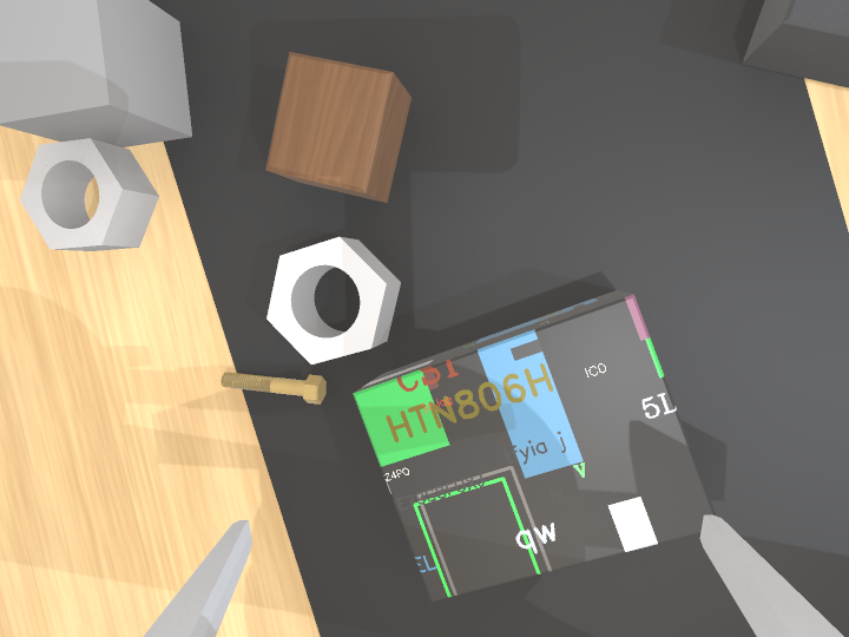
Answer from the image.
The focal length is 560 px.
Measured sideways from the fingers, the position of the box at 535,448 is two centimetres right.
Getting the TCP in line with the block at 339,126 takes four centimetres left and eight centimetres up.
The off-center distance of the cube at 92,71 from the gripper centerline is eleven centimetres left.
In the photo, the nut at 67,190 is found to the left of the gripper.
Along the tool axis, the spot at pixel 547,245 sits beyond the tool tip by ten centimetres.
By my estimate, the nut at 67,190 is twenty-two centimetres from the camera.
Measured along the approach axis, the fingertips are short of the cube at 92,71 by ten centimetres.
